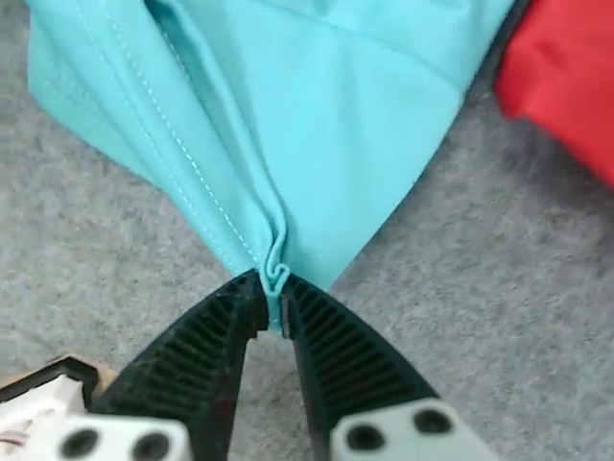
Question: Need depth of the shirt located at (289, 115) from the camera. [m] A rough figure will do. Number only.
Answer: 0.15

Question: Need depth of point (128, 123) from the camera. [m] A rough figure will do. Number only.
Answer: 0.14

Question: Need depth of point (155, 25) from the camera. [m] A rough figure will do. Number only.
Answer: 0.13

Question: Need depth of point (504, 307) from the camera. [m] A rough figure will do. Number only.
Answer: 0.19

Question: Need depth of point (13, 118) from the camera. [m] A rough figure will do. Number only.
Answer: 0.15

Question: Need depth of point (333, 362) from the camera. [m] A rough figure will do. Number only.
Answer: 0.10

